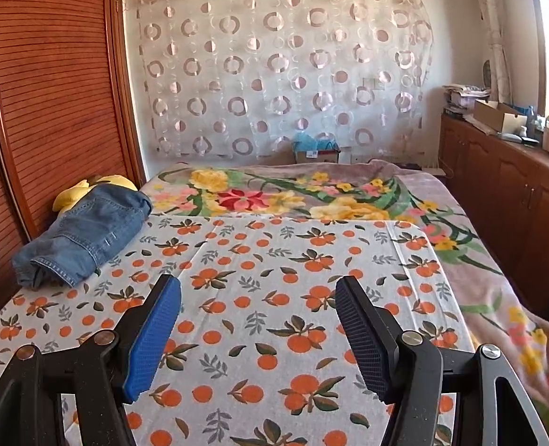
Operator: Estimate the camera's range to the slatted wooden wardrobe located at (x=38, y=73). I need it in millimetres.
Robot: 646 millimetres
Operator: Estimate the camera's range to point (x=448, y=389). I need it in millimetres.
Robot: 72 millimetres
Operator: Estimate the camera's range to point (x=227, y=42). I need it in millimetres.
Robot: 1802 millimetres
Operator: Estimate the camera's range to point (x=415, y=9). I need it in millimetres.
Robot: 1507 millimetres
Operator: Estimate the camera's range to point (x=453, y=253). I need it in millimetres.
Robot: 779 millimetres
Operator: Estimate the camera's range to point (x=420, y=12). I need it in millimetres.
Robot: 1511 millimetres
